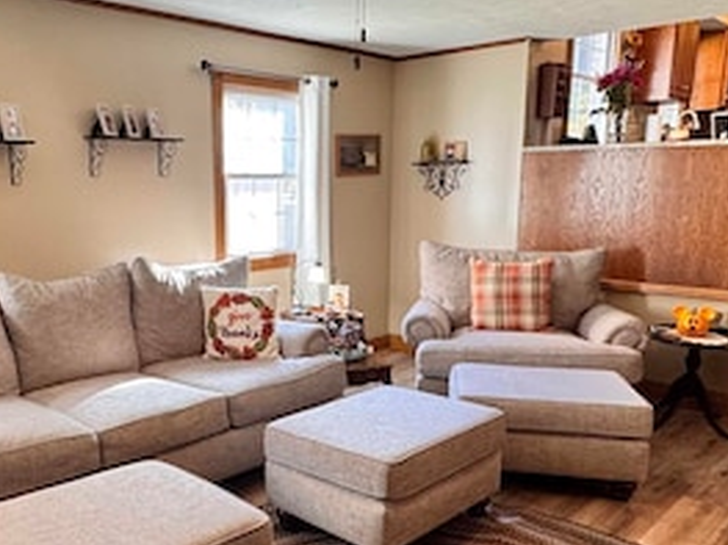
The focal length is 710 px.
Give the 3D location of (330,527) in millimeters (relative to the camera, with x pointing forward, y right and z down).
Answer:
(2401, -135, 891)

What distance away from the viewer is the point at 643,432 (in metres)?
3.01

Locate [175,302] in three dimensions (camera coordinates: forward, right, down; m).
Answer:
(3.38, -0.96, 0.16)

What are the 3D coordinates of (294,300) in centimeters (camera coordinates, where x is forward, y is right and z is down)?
(491, -53, 21)

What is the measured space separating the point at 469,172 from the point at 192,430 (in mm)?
3259

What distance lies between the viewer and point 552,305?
4.35m

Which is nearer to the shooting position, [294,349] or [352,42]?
[294,349]

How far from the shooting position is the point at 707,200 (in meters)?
4.45

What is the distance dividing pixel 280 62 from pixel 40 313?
8.17ft

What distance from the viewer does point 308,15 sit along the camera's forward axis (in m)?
4.07

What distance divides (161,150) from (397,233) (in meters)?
2.27

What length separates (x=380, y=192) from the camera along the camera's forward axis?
5595mm

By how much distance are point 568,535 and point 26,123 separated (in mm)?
3015

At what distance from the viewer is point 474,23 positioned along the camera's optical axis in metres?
4.42

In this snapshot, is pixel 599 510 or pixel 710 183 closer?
pixel 599 510

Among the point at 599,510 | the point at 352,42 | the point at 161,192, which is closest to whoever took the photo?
the point at 599,510

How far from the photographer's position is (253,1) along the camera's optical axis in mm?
3712

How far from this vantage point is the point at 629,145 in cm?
463

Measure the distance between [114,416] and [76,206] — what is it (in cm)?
147

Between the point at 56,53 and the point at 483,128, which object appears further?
the point at 483,128

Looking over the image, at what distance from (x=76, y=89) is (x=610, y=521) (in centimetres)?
316

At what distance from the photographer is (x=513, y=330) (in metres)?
4.21

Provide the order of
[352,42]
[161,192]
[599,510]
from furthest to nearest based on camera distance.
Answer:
[352,42] → [161,192] → [599,510]
